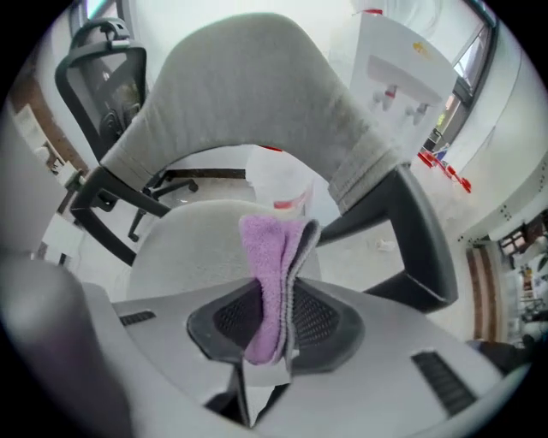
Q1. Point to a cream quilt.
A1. This image doesn't seem to have a cream quilt in it.

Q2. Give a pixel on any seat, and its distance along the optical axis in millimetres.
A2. 188,239, 239 mm

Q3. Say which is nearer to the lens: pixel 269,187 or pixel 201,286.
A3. Pixel 201,286

